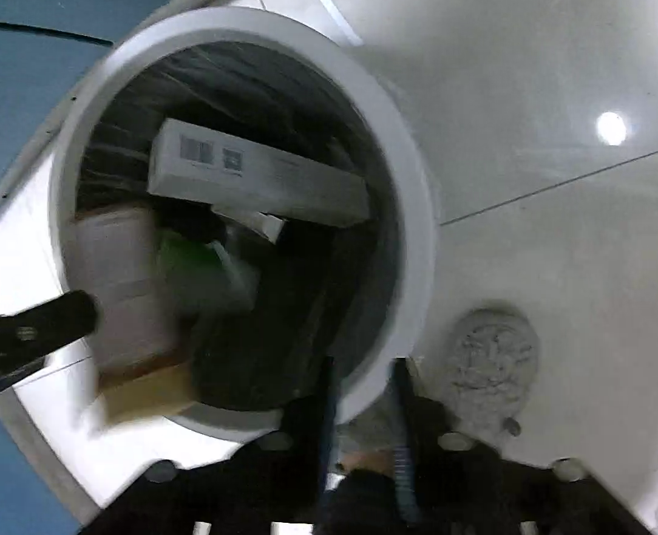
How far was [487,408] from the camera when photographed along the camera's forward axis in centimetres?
38.3

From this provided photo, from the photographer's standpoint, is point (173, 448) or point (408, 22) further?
point (173, 448)

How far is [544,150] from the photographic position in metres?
0.333

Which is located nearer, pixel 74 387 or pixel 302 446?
pixel 302 446

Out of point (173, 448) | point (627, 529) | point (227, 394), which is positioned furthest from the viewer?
point (173, 448)

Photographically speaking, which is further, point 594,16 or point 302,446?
point 594,16

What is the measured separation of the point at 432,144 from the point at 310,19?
0.196m

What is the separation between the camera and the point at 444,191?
372 millimetres

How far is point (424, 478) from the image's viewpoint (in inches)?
2.68

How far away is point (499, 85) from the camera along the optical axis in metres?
0.325

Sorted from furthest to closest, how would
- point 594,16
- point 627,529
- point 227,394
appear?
point 594,16
point 227,394
point 627,529

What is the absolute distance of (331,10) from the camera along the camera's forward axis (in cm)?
33.6

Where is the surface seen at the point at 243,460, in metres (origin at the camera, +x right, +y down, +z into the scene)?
(-0.020, 0.042, 0.073)

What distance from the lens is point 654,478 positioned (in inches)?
16.33

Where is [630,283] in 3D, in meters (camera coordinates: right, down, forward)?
(0.365, 0.017, 0.346)

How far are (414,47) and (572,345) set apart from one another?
1.300 ft

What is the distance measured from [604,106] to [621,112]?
2.4 cm

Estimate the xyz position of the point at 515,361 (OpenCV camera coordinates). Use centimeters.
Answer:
(21.4, 10.9, 38.3)

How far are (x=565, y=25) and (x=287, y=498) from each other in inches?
18.23

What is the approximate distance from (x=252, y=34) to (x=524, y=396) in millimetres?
438

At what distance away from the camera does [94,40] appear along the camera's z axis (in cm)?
29.9

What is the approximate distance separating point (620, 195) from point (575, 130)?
94 millimetres

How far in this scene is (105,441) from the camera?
25.74 inches
